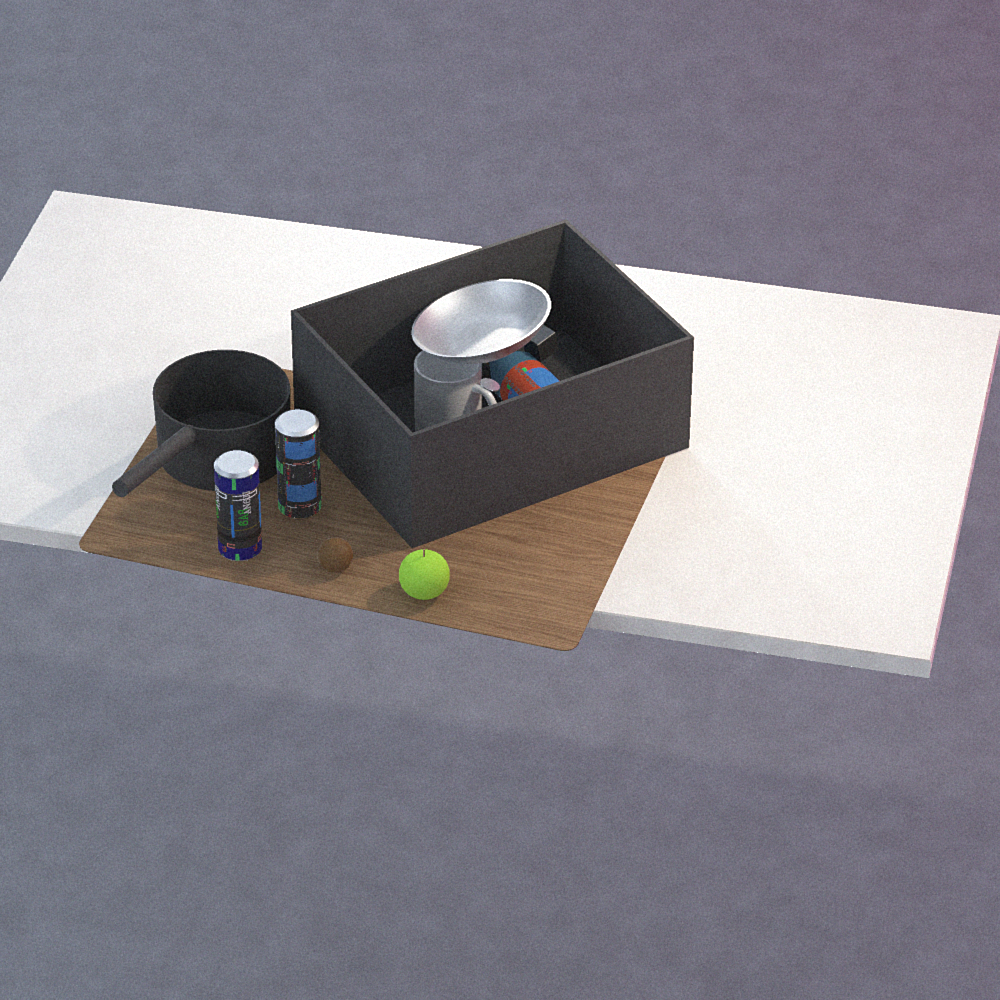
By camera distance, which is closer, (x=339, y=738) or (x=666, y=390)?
(x=666, y=390)

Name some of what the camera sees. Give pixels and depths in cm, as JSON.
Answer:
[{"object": "bowl", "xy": [481, 321], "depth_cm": 476.5}]

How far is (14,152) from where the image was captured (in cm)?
673.0

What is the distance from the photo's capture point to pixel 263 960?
5144mm

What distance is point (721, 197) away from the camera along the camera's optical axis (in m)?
6.628

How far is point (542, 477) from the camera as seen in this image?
15.208ft

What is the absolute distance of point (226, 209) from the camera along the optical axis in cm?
659.0

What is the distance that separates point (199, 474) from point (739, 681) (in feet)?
4.034

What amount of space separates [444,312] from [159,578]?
1.173 m

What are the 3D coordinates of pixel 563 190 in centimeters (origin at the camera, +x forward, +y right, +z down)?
(664.3, 11.1, -54.3)

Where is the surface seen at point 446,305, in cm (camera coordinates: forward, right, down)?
(477.0, -6.7, -24.5)

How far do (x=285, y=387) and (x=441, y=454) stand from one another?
28.2 centimetres

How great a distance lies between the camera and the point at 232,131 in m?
6.788

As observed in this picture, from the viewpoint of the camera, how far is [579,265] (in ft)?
15.879

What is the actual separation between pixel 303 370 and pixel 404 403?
166 mm

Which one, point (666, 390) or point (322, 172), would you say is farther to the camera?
point (322, 172)

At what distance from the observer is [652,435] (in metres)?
4.698

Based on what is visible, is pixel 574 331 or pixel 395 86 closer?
pixel 574 331
